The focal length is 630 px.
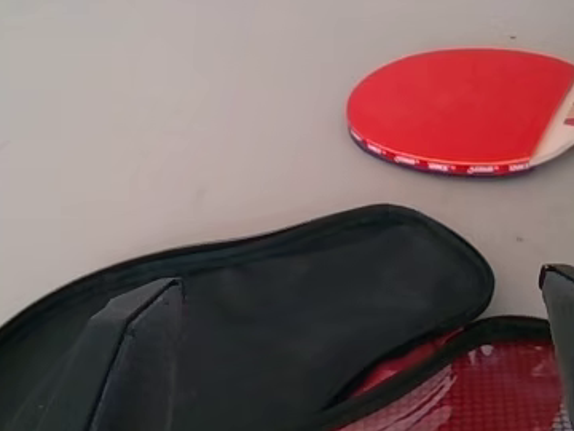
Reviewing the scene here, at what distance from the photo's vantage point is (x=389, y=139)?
436mm

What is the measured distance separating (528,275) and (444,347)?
0.07 meters

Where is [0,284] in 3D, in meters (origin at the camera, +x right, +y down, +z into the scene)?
(-0.173, 0.042, 0.386)

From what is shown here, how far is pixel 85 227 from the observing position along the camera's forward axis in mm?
422

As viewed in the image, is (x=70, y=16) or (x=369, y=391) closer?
(x=369, y=391)

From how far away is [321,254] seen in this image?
0.36 m

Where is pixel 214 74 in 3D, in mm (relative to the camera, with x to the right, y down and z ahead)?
(-64, -125, 576)

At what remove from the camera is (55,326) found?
1.115 feet

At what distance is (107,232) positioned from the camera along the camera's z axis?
41.4cm

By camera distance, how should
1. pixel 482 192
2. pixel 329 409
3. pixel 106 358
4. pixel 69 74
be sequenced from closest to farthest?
pixel 106 358 < pixel 329 409 < pixel 482 192 < pixel 69 74

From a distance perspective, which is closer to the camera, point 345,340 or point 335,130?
point 345,340

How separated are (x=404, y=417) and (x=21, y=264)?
263 millimetres

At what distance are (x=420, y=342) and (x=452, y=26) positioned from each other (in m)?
0.39

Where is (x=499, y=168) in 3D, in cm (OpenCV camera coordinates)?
(13.5, -3.0, 39.6)

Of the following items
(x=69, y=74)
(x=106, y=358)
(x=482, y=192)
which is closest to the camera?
(x=106, y=358)

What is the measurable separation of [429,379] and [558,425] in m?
0.06

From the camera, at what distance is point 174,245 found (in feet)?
1.29

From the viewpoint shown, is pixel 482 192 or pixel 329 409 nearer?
pixel 329 409

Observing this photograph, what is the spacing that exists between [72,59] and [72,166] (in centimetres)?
20.6

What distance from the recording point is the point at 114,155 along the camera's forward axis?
0.49m

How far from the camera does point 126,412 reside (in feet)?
0.30

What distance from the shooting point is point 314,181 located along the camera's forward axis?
1.403 feet
